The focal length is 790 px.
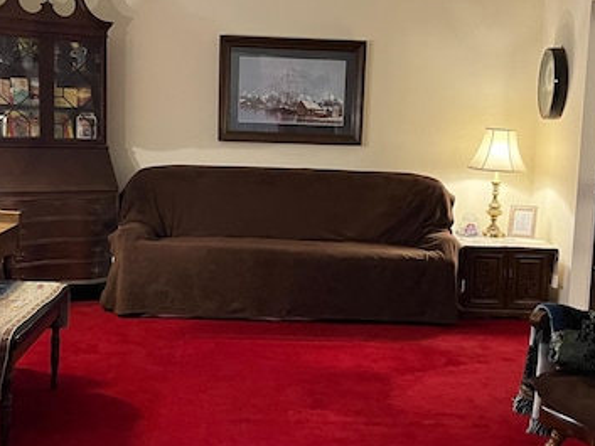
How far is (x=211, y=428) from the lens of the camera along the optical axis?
10.4 ft

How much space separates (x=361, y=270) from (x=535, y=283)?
1146 mm

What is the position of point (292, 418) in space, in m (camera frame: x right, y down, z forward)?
(-0.02, 0.81, 3.29)

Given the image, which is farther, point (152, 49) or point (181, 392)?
point (152, 49)

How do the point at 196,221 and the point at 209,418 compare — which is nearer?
the point at 209,418

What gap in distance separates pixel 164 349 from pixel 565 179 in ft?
8.80

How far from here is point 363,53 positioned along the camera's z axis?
17.7ft

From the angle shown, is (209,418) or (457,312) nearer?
(209,418)

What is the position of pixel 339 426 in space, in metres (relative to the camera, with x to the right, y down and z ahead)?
(0.17, 0.83, 3.22)

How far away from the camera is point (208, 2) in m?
5.34

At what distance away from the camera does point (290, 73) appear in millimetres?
5409

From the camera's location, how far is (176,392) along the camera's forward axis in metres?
3.53

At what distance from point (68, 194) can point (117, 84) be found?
93cm

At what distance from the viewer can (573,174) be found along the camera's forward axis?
15.7 feet

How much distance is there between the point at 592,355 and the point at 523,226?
285 cm

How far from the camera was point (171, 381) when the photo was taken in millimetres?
3682

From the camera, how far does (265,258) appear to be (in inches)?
186

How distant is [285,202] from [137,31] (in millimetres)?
1550

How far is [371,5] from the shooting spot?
538cm

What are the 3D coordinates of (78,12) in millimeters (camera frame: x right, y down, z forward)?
(-1387, -1335, 4970)

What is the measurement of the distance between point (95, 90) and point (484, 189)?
275 centimetres
